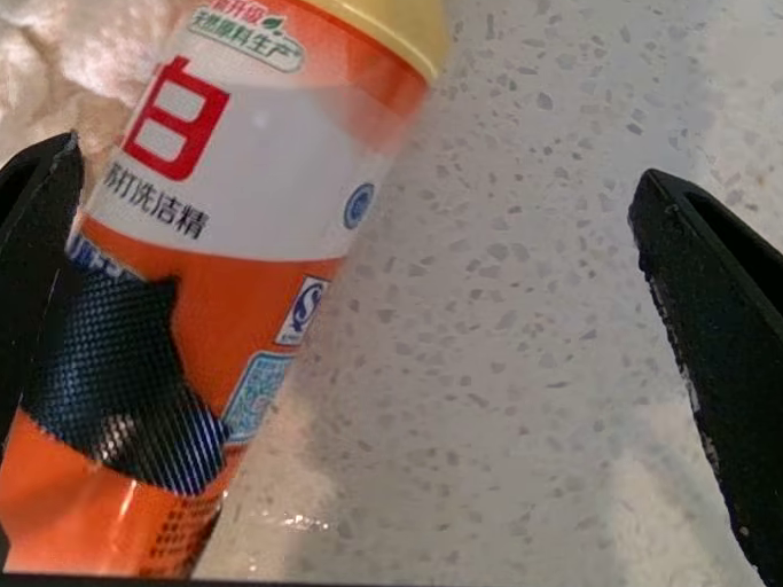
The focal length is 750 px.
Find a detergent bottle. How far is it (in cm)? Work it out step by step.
Location: (250, 184)
Endpoints: (122, 138), (348, 250)
Apparent size = sqrt((348 - 122)^2 + (250 - 138)^2) = 252 px
Physical size: about 5.0 cm
Distance = focal length * physical size / apparent size = 750 * 5.0 / 252 = 14.9 cm
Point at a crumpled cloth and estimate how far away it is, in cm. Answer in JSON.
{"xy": [44, 33], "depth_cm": 19.2}
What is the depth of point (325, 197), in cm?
14.4
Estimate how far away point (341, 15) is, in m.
0.138
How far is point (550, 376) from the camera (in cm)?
19.0
